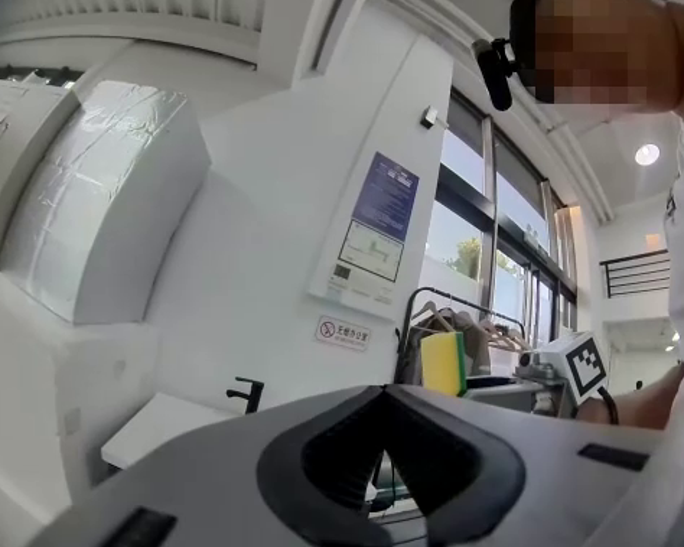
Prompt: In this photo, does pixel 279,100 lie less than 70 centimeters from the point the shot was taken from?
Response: no

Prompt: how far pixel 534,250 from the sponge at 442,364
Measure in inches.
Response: ~110.0 inches

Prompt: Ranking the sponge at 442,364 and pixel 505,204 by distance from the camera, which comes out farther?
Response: pixel 505,204

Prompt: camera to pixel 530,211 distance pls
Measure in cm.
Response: ~241.5 centimeters

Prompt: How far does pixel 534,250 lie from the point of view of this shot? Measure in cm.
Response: ~194.5 centimeters

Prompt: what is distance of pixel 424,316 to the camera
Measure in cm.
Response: ~112.9 centimeters

